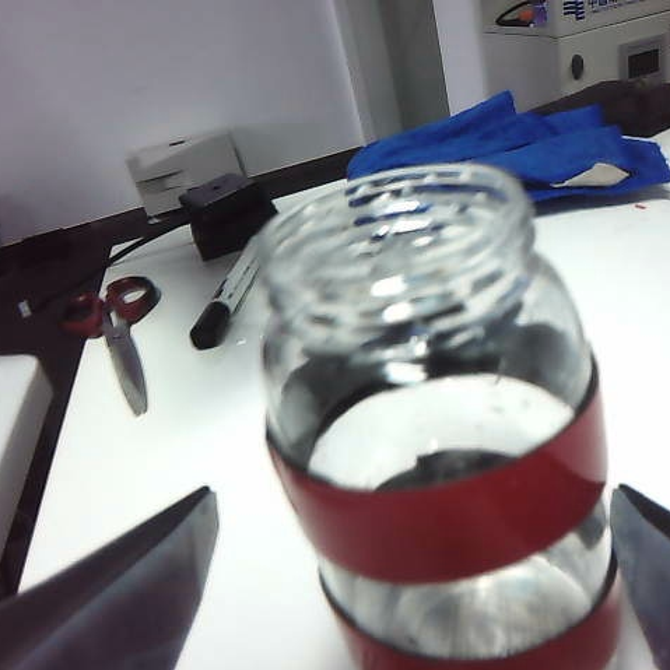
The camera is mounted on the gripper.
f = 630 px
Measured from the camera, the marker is 35.7 centimetres away.
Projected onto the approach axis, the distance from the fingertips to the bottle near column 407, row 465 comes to 1.0 centimetres.
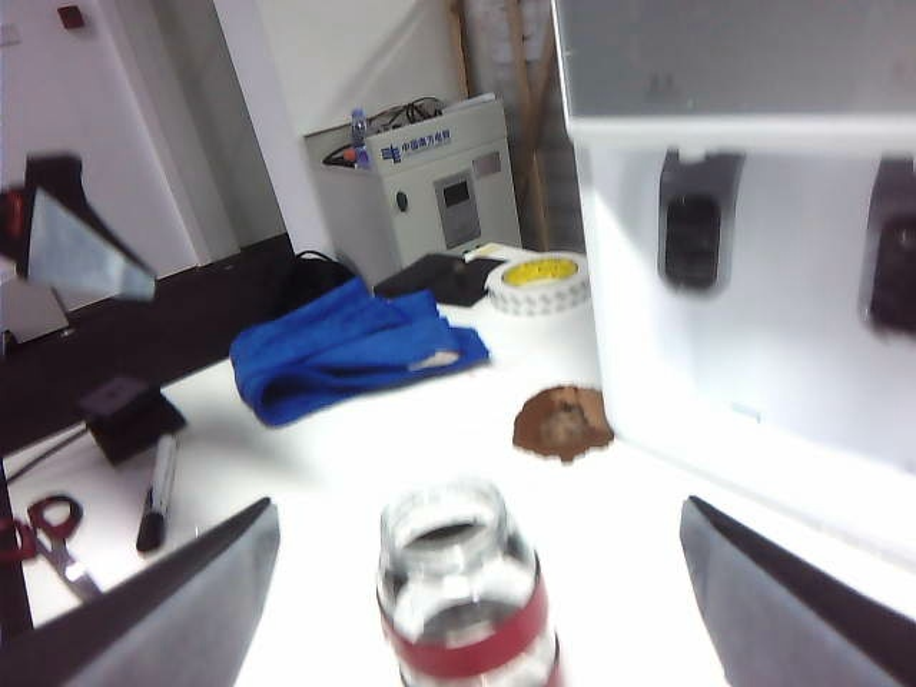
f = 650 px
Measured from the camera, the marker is 43.7 centimetres away.
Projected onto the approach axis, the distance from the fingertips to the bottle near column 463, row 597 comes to 7.9 centimetres.
